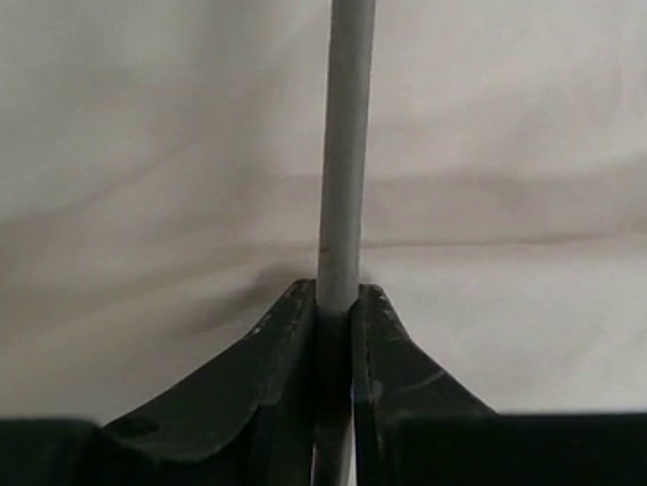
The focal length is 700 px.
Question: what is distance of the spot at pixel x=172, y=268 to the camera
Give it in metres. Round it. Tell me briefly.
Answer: That's 0.20 meters.

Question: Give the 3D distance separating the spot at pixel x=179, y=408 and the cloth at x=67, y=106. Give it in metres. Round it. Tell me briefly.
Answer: Just about 0.12 meters.

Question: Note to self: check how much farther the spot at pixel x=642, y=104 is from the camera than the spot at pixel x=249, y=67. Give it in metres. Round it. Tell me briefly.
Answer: by 0.03 meters

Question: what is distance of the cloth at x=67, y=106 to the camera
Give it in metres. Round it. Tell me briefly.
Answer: The camera is 0.18 meters from the cloth at x=67, y=106.

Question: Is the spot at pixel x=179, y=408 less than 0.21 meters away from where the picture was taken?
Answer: Yes.

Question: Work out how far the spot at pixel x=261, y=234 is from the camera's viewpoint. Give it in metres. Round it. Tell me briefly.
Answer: It's roughly 0.20 meters from the lens.

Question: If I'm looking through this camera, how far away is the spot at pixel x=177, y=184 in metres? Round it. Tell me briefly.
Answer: That's 0.19 meters.

